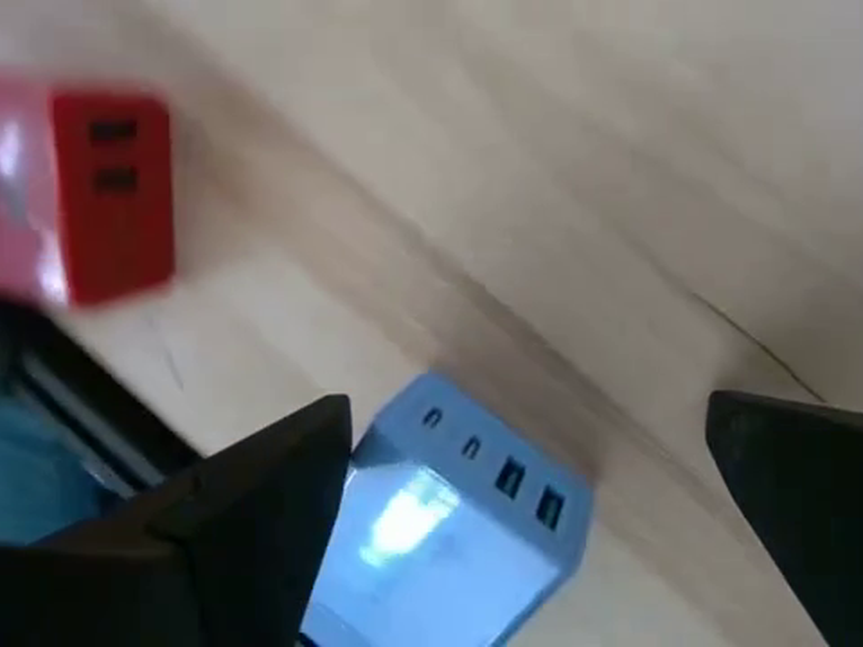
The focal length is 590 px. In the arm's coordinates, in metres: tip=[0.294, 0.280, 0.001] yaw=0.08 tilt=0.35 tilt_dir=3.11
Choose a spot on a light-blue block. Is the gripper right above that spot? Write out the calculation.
Light-blue block: pixel (448, 522)
Going straight down, the gripper lands at: (555, 394)
Offset right in the picture ≈ -0.011 m
Offset up in the picture ≈ -0.014 m
Picture right, in the arm's axes = (cos(yaw), sin(yaw)) = (cos(0.08), sin(0.08)) = (0.997, 0.080)
Picture up, in the arm's axes = (-sin(yaw), cos(yaw)) = (-0.080, 0.997)
Move = offset right × picture right + offset up × picture up = -0.011 × (0.997, 0.080) + (-0.014) × (-0.080, 0.997) = (-0.010, -0.015) m
Goal = tip + move = (0.294, 0.280) + (-0.010, -0.015) = (0.284, 0.265) m
Length of the move = √((-0.010)² + (-0.015)²) = 0.018 m
Lined up (within 0.02 m)? 0.018 < 0.02, so yes
